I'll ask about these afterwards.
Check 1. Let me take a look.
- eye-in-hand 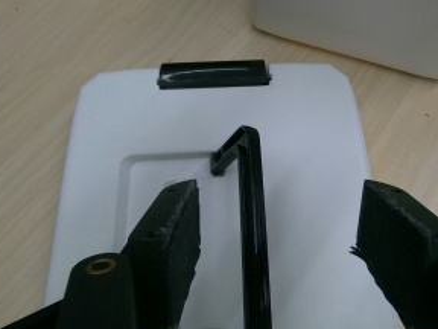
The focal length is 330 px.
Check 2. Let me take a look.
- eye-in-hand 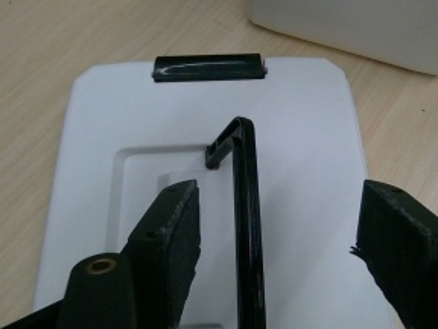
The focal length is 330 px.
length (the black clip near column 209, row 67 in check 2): 67 millimetres.
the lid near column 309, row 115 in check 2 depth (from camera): 196 millimetres.
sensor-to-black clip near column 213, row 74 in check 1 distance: 204 millimetres.
